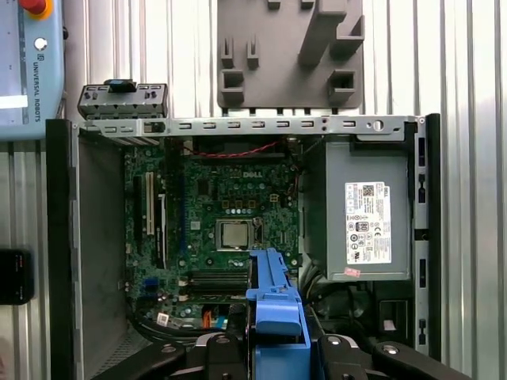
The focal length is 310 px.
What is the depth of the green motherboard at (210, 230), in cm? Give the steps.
Physical size ≈ 24.2 cm
Endpoints: (126, 231), (299, 229)
Apparent size = sqrt((299 - 126)^2 + (231 - 229)^2) = 173 px
Distance from the camera = focal length * physical size / apparent size = 310 * 24.2 / 173 = 43.4 cm
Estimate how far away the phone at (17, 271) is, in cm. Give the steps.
Physical size ≈ 8.0 cm
Endpoints: (17, 249), (17, 305)
Apparent size = 305 - 249 = 56 px
Distance from the camera = focal length * physical size / apparent size = 310 * 8.0 / 56 = 44.3 cm
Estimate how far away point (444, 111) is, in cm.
45.1
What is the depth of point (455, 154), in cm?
45.2
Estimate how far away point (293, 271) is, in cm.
43.7
